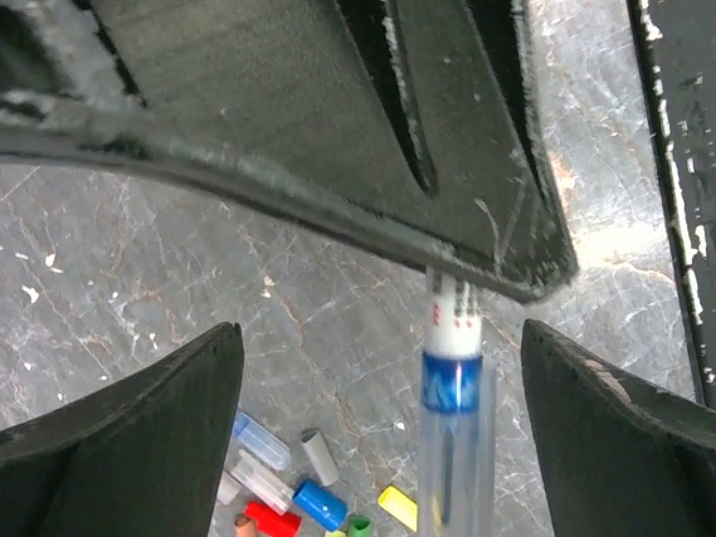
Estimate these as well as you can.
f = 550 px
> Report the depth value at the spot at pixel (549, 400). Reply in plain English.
0.118 metres from the camera.
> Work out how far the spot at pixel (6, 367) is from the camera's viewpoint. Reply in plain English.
That's 0.339 metres.
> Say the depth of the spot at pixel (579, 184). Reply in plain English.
It's about 0.268 metres away.
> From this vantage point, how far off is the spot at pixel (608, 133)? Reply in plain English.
Somewhere near 0.260 metres.
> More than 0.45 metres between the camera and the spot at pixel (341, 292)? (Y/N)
N
